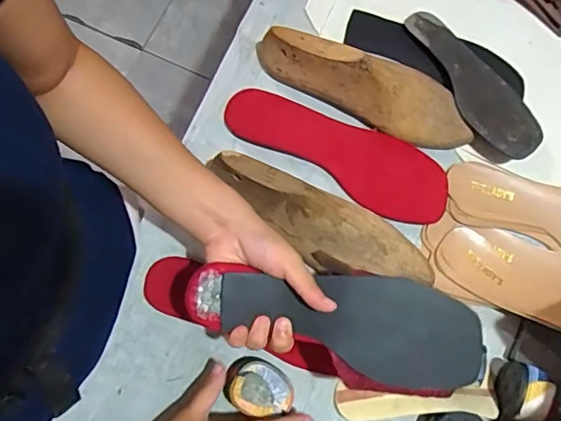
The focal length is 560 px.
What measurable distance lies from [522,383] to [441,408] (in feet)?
0.25

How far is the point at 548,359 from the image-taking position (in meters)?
0.54

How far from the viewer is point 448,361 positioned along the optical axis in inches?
16.98

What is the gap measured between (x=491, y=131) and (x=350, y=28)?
0.652ft

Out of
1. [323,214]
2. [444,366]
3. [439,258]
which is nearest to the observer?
[444,366]

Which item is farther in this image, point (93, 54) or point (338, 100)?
point (338, 100)

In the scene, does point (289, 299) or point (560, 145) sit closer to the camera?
point (289, 299)

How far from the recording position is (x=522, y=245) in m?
0.58

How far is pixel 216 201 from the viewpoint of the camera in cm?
46.5

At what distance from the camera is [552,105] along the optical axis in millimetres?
622

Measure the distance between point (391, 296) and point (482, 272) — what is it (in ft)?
0.56

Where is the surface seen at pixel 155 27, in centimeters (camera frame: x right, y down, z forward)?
(-33.7, -49.6, 151.1)

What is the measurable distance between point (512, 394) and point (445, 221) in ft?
0.58

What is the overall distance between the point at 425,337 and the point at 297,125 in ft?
0.86

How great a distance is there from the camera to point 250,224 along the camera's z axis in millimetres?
461

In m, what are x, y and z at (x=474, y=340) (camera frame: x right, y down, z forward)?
(0.150, 0.101, 0.432)

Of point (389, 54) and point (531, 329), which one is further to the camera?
point (389, 54)

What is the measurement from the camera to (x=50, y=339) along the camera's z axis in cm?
42.8

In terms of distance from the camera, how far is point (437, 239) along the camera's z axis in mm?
580

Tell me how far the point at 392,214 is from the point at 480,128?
0.13m

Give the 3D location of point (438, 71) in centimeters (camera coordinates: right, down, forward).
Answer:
(17.4, -15.2, 61.4)

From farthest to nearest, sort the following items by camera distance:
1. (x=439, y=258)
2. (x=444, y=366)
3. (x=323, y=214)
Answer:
(x=439, y=258)
(x=323, y=214)
(x=444, y=366)

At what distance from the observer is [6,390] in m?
0.40
